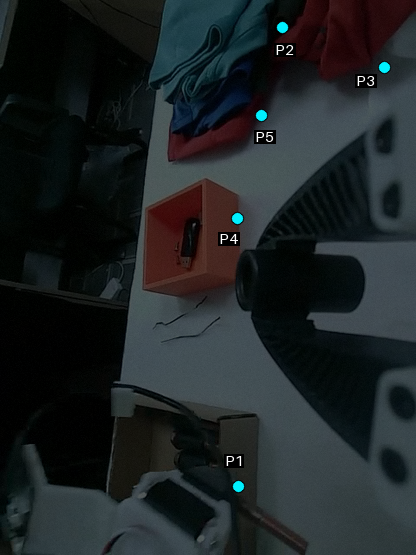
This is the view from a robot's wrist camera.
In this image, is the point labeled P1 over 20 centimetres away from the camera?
Yes.
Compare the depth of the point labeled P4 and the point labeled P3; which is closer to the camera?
The point labeled P3.
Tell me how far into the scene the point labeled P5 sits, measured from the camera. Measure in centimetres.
About 42.4 centimetres.
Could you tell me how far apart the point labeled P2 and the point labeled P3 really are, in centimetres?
About 10.7 centimetres.
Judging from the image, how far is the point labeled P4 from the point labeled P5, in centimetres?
About 11.6 centimetres.
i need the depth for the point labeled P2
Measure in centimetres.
About 37.3 centimetres.
